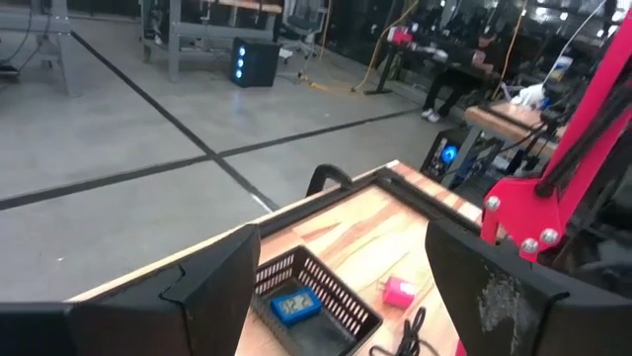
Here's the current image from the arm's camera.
The point at x=249, y=283 appears at a camera distance of 0.09 m.
Seen from the camera, the point at x=27, y=113 lies at a depth of 2.25 m.
Along the camera's viewing axis, the point at x=544, y=224 is 0.21 m out.
In the real scene, the point at x=27, y=113 and the point at x=249, y=283 are separated by 3.02 m, point to point.
From the lens, the point at x=316, y=107 is about 3.88 m away.
The Euclidean distance from the point at x=316, y=107 to the point at x=23, y=271 measures 3.11 m.
Along the camera's viewing axis, the point at x=176, y=36 is 3.24 m out.
The z-distance from the camera to the point at x=23, y=271 is 1.31 m.
